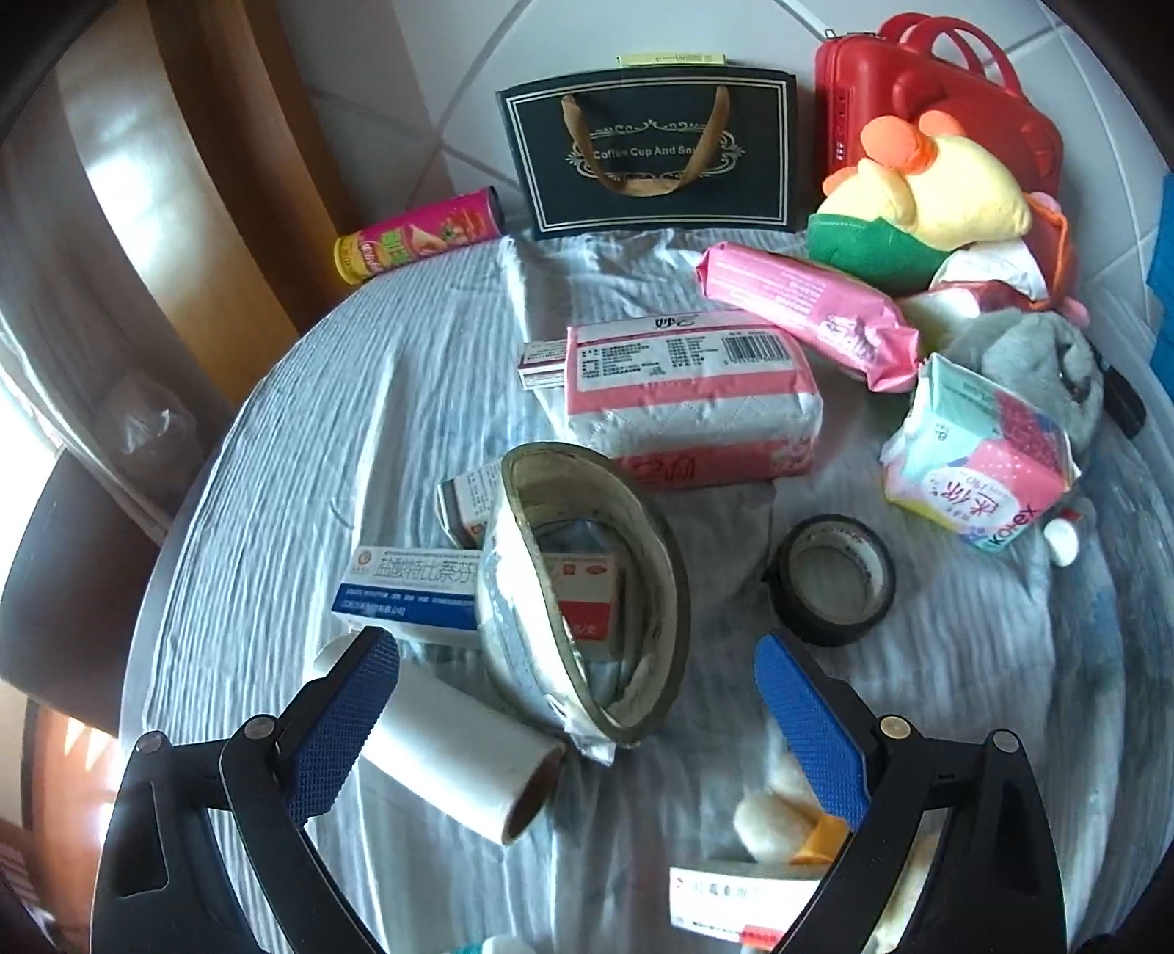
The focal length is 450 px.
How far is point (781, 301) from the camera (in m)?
0.195
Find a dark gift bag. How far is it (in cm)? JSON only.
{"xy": [654, 147], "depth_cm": 31.9}
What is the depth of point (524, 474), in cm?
17.1
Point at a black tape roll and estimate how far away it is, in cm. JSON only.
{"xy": [829, 531], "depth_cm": 17.4}
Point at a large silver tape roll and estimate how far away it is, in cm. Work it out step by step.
Pixel: (548, 481)
Opposite edges: (478, 585), (689, 616)
Span in the image = √((689 − 478)² + (616 − 585)²) = 213 px
Physical span ≈ 7.7 cm
Depth = focal length × physical span / span in the image = 450 × 7.7 / 213 = 16.3 cm
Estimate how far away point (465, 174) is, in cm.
46.7
